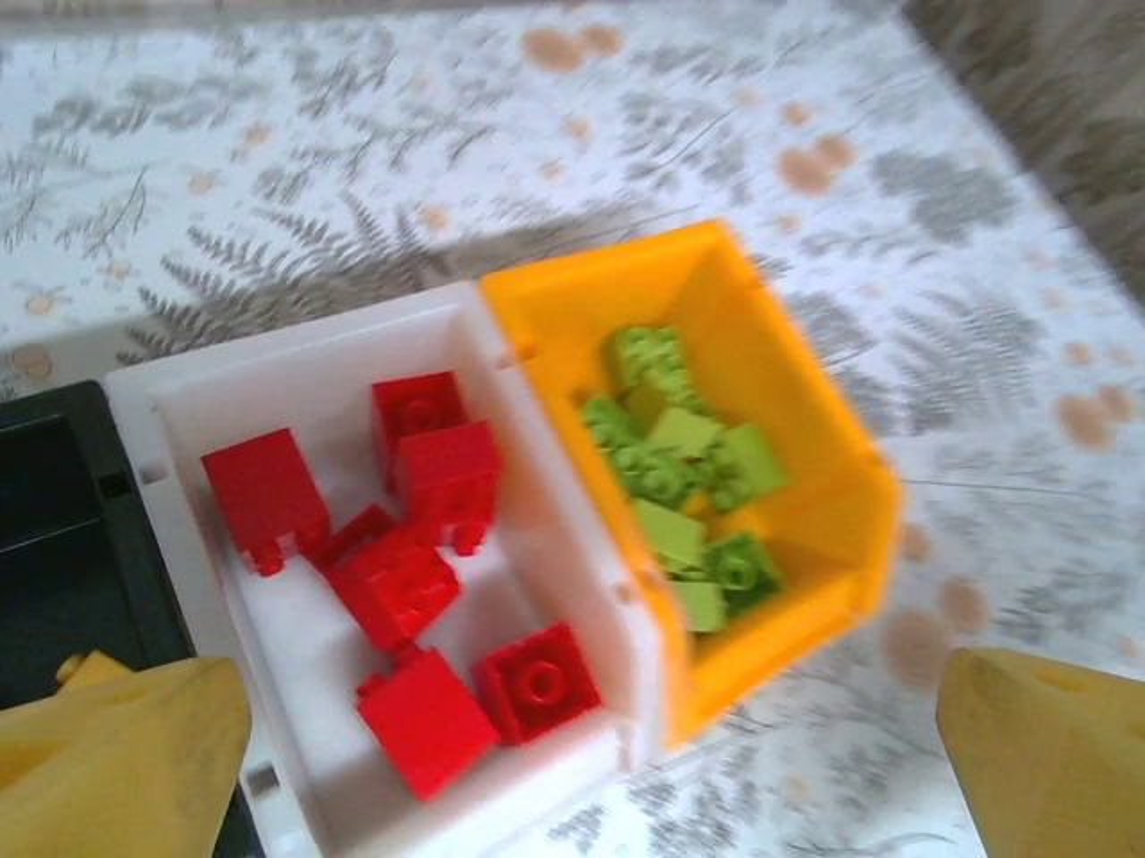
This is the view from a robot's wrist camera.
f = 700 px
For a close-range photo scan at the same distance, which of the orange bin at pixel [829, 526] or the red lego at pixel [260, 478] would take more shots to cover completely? the orange bin
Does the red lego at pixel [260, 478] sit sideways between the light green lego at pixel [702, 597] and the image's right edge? no
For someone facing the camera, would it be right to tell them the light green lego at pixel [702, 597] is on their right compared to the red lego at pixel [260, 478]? no
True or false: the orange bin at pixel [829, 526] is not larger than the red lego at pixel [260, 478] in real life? false
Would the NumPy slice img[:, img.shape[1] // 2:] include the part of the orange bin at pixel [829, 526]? yes
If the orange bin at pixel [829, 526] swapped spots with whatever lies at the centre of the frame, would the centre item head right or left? right
